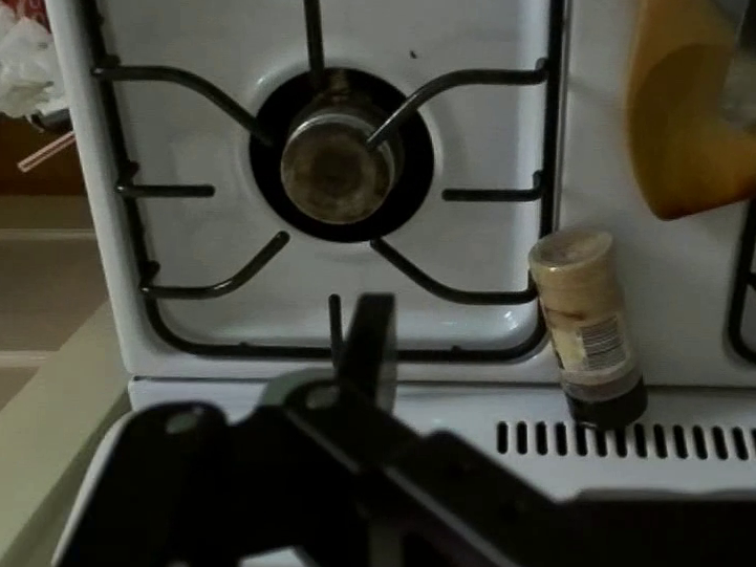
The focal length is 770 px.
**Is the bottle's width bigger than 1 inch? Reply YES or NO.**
YES.

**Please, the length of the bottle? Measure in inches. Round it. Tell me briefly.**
Estimated 4 inches.

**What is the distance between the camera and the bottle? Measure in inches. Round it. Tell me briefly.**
I'd estimate 15 inches.

